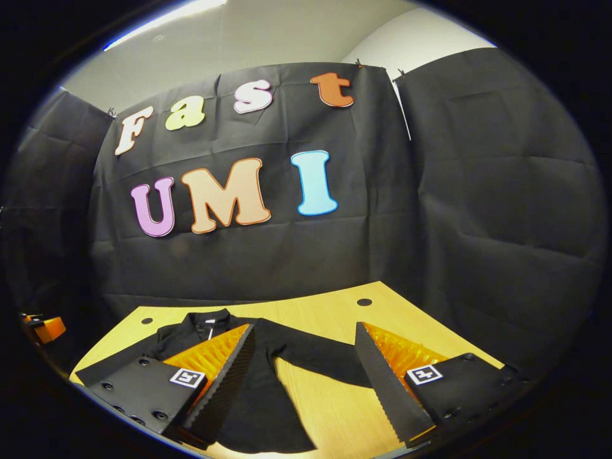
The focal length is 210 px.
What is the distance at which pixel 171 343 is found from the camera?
41.2cm

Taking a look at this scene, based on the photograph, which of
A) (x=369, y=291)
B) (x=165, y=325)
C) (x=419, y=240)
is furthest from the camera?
(x=419, y=240)

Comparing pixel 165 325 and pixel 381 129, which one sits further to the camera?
pixel 381 129

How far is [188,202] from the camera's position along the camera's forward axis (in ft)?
2.473

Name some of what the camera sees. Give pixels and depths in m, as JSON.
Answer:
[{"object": "garment", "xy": [266, 395], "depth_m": 0.255}]

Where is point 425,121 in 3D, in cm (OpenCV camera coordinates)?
(58.8, -62.5, 78.9)

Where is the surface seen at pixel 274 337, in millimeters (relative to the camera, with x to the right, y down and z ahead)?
(-80, 313, 469)

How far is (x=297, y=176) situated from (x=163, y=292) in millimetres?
842

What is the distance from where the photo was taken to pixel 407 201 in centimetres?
87.8

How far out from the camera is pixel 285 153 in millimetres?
782

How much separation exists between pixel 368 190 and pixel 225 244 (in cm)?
62.8

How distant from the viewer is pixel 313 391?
0.882 ft

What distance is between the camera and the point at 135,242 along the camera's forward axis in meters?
0.738

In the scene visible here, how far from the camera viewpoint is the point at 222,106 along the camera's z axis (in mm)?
724

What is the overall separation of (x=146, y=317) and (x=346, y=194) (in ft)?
3.175

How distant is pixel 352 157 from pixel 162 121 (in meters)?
0.916

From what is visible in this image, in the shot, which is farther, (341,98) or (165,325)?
(341,98)

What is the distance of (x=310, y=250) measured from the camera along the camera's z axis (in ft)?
2.613
